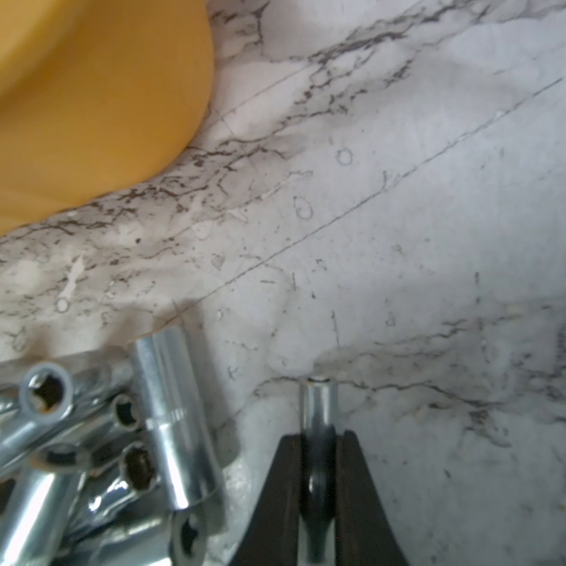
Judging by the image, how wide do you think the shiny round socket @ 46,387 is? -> Just about 16 mm.
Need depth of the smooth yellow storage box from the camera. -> Roughly 59 mm from the viewpoint.
